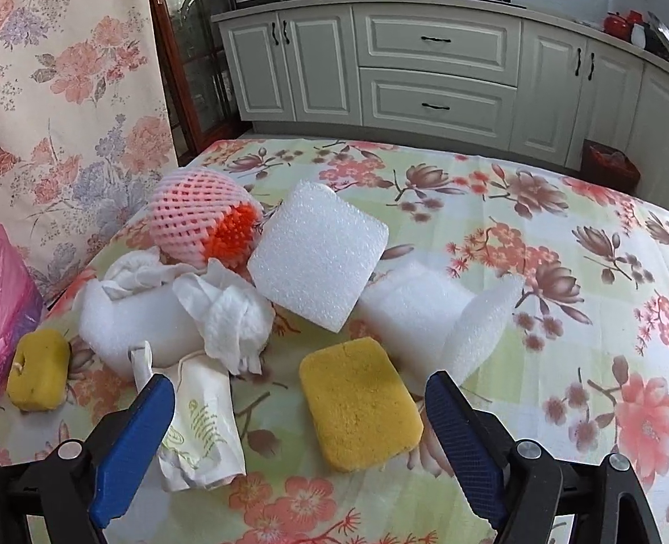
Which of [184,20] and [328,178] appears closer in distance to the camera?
[328,178]

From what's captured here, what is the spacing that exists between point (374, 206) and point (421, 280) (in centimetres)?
13.2

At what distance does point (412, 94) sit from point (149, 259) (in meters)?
1.533

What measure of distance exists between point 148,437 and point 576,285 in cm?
29.9

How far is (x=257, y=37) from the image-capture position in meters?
1.474

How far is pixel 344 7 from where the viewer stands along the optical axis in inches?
48.69

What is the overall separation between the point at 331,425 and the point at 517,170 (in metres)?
0.353

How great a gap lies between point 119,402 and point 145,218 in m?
0.226

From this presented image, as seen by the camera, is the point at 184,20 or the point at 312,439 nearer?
the point at 312,439

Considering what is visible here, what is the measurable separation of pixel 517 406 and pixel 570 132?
1.571 meters

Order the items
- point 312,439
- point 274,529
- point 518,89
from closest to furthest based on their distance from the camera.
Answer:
1. point 274,529
2. point 312,439
3. point 518,89

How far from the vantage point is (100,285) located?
7.93 inches

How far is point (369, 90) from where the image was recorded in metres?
1.508

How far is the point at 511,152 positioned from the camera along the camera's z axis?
142.0 cm

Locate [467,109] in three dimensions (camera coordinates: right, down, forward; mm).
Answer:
(611, -729, 1380)

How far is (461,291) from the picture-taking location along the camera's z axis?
200 millimetres

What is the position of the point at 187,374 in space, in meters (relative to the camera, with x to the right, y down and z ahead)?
(-0.085, 0.060, 0.186)

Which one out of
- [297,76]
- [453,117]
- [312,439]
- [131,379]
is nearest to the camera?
[312,439]

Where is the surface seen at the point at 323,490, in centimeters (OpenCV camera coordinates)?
(-0.4, 11.4, 15.8)

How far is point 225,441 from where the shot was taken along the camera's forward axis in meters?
0.154

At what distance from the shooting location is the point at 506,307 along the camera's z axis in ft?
0.501

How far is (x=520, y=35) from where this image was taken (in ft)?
3.392
